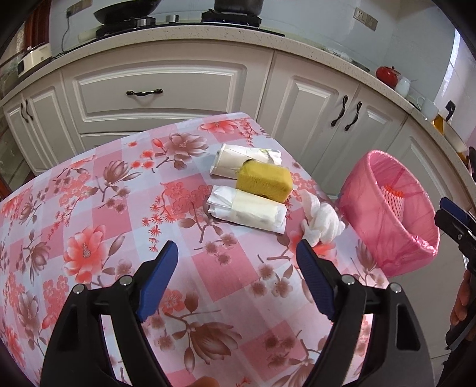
width of the white tissue wad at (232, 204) less than 89 millimetres?
[1] No [2] Yes

2

Is the yellow sponge under 19 millimetres across?
[1] Yes [2] No

2

Down or up in the picture: which way must the white tissue wad go to end up at the pink floral cloth at (237, 317)?
[1] down [2] up

1

What 3D move in camera directions (left/right, up/down, forward/back) takes the yellow sponge at (267, 180) to the position of the white tissue wad at (232, 204)?
[1] left 40 millimetres, up 28 millimetres, back 3 millimetres [2] right 40 millimetres, up 28 millimetres, back 3 millimetres [3] right 40 millimetres, down 28 millimetres, back 3 millimetres [4] left 40 millimetres, down 28 millimetres, back 3 millimetres

4

